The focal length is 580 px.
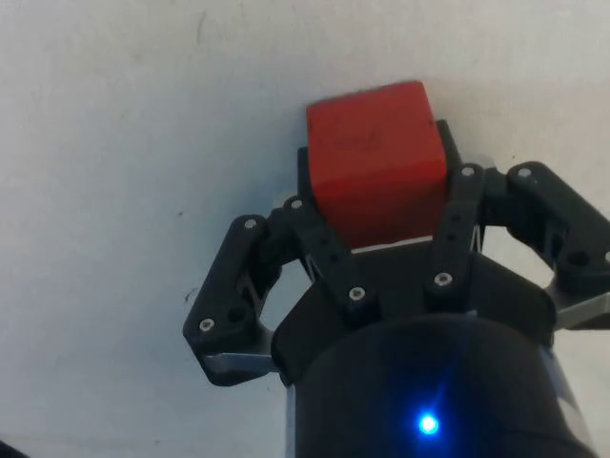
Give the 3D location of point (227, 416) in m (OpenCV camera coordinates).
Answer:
(-0.064, 0.142, 0.468)

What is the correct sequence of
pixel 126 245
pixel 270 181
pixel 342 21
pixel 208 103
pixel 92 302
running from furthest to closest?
pixel 92 302
pixel 126 245
pixel 270 181
pixel 208 103
pixel 342 21

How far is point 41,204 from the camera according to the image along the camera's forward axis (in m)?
0.290

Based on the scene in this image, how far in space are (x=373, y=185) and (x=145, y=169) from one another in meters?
0.121

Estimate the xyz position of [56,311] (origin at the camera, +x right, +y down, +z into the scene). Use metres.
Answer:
(-0.153, 0.044, 0.356)

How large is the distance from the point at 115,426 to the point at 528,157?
37.8cm

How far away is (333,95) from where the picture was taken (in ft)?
0.809

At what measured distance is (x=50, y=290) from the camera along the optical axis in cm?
34.1

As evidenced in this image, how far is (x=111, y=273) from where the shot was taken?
13.05 inches

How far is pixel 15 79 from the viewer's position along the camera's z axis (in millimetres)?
238

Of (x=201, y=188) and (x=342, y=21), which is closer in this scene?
(x=342, y=21)

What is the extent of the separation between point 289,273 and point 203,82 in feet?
0.427

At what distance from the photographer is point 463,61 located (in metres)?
0.237

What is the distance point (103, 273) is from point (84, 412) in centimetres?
18.0

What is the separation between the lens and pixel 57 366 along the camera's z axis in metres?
0.404

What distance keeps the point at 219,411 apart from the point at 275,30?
1.072 feet

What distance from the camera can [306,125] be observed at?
258mm

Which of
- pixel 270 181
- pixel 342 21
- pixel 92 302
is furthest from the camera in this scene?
pixel 92 302

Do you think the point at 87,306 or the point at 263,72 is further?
the point at 87,306

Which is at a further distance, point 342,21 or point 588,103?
point 588,103

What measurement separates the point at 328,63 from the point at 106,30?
87 millimetres

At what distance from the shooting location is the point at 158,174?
0.908ft

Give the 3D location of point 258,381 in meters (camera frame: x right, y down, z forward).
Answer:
(-0.036, 0.105, 0.428)
